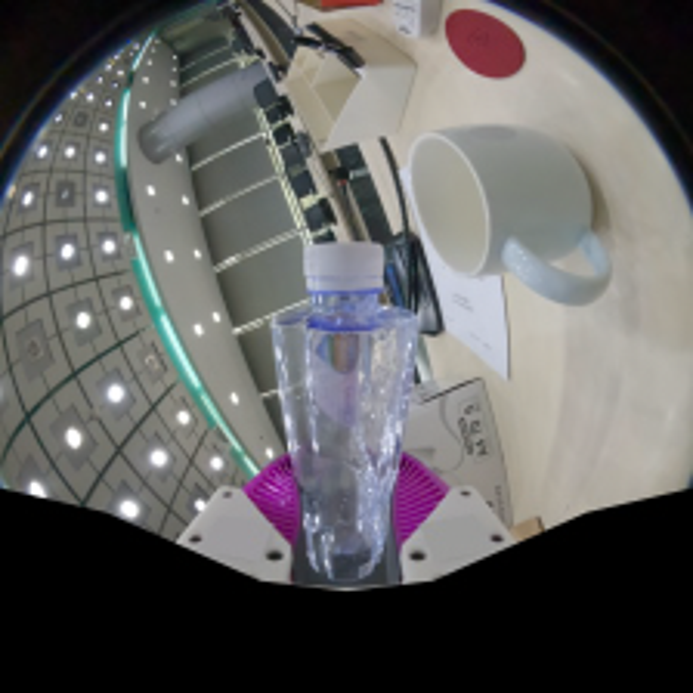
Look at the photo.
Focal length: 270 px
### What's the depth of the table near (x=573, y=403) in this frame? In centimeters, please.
17 centimetres

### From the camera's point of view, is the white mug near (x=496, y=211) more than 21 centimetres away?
no

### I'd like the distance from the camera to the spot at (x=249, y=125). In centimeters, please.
404 centimetres

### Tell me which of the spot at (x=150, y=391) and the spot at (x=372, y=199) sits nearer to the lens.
the spot at (x=372, y=199)

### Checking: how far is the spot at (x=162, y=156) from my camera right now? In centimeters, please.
267 centimetres

